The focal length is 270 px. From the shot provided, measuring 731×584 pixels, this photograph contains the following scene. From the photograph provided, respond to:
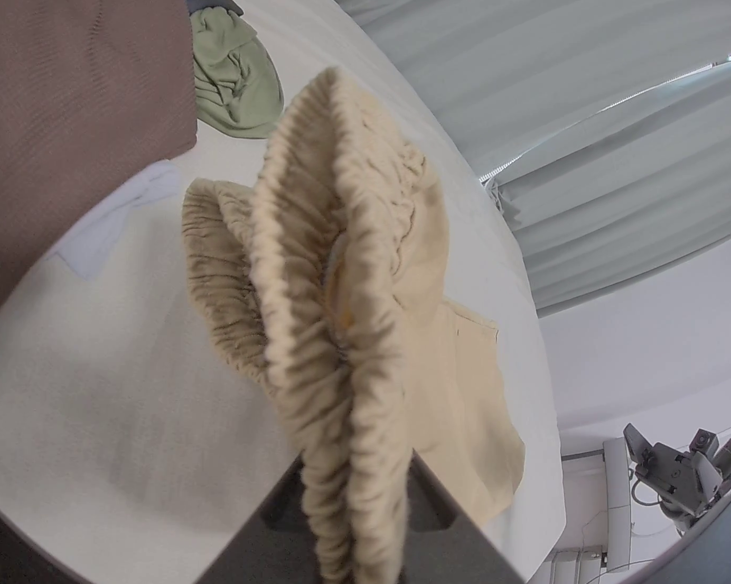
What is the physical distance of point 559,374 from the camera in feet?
5.802

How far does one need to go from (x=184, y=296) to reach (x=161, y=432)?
0.068 metres

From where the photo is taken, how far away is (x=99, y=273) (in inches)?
3.71

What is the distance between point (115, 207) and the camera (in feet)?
0.326

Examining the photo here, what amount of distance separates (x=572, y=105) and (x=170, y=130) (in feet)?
4.593

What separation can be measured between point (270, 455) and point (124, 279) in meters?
0.119

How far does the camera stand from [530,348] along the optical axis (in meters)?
0.752

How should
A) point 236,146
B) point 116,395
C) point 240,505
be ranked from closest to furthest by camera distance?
point 116,395 < point 240,505 < point 236,146

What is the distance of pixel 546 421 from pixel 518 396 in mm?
363

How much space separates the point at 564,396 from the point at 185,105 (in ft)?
7.983

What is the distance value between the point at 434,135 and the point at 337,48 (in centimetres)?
43.7

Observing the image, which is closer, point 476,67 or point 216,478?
point 216,478

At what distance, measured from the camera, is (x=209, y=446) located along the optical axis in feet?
0.363

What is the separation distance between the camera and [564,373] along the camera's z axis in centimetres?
174.6

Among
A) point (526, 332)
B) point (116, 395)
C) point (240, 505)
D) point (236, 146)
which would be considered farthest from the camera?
point (526, 332)

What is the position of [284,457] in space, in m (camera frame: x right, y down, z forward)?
(-0.045, 0.094, 0.138)

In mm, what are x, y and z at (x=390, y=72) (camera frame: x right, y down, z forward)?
(86, -688, 714)

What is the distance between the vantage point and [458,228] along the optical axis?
0.535 meters

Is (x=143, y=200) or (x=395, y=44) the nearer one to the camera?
(x=143, y=200)

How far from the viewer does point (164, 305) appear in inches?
4.59

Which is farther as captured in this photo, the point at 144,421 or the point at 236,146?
the point at 236,146

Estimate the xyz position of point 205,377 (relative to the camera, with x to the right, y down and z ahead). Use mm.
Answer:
(-80, 44, 122)

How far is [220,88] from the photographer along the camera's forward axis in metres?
0.156
